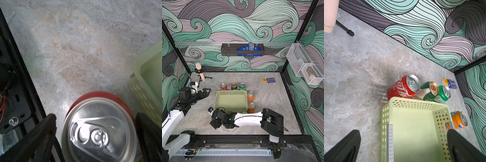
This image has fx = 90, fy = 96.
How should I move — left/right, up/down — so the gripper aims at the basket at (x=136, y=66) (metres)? right by 0.051 meters, up by 0.052 meters
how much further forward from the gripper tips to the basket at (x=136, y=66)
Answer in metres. 0.045 meters
